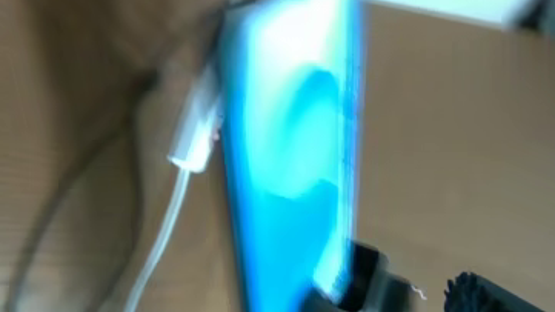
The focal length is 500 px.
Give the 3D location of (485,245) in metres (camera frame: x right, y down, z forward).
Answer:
(0.351, 0.151, 0.924)

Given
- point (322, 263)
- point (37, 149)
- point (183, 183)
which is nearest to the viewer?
point (322, 263)

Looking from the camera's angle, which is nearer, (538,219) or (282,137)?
(282,137)

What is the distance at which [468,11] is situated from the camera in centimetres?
94.4

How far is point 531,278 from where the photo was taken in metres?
0.904

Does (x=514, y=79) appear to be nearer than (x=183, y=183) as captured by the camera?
No

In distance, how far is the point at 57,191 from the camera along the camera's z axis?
0.353m

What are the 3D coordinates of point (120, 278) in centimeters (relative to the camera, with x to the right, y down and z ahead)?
(-17.1, 13.4, 53.5)

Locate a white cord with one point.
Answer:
(159, 246)

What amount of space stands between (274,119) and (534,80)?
0.913 m

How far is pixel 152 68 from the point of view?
1.451 ft

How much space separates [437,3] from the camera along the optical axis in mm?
945

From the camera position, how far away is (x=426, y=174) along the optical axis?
3.129 ft

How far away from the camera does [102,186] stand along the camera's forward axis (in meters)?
0.423

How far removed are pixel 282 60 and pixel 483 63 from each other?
0.902 metres

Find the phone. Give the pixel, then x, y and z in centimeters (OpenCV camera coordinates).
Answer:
[297, 137], at (0.6, -0.6, 16.3)

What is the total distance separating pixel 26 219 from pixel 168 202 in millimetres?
281

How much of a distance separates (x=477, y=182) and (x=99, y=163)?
0.729m

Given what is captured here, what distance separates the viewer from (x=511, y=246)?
916 millimetres
